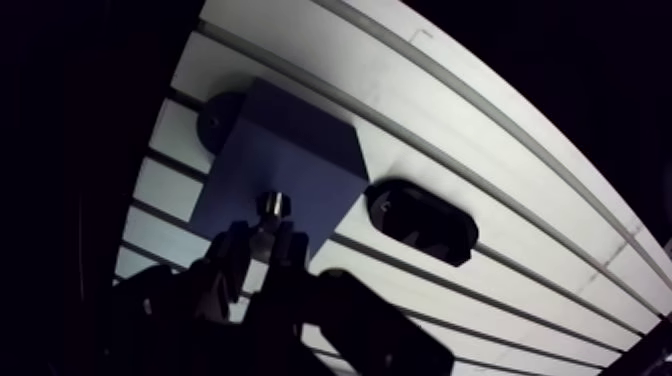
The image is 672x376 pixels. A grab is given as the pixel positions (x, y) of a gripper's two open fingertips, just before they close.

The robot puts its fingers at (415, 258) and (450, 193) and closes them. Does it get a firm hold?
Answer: Yes

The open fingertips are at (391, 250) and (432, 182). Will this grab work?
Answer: Yes

